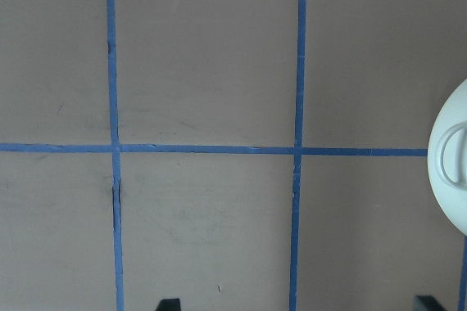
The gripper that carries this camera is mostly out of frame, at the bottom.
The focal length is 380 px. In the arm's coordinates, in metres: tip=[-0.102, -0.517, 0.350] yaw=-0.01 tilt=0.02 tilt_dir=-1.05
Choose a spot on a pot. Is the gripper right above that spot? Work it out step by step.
Pot: pixel (459, 193)
Going straight down, the gripper lands at: (271, 180)
Error right in the image ~ 0.207 m
Error up in the image ~ -0.003 m
Image right, in the arm's axes = (cos(yaw), sin(yaw)) = (cos(-0.01), sin(-0.01)) = (1.000, -0.010)
Image up, in the arm's axes = (-sin(yaw), cos(yaw)) = (0.010, 1.000)
Move = error right * image right + error up * image up = 0.207 * (1.000, -0.010) + (-0.003) * (0.010, 1.000) = (0.207, -0.005) m
Goal = tip + move = (-0.102, -0.517) + (0.207, -0.005) = (0.105, -0.522) m
Distance to move = sqrt(0.207**2 + (-0.005)**2) = 0.207 m
Lined up (within 0.02 m)? 0.207 >= 0.02, so no
